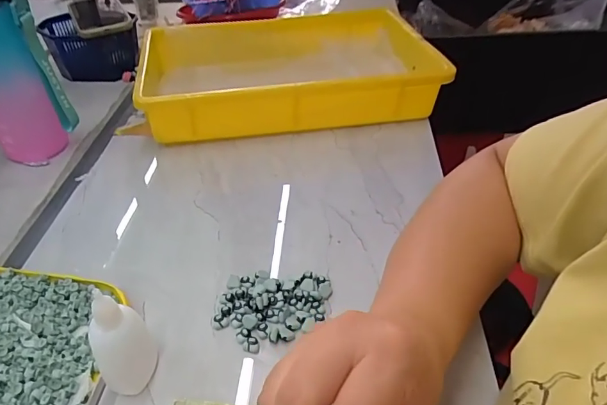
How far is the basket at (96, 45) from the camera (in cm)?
68.7
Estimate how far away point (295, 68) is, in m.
0.549
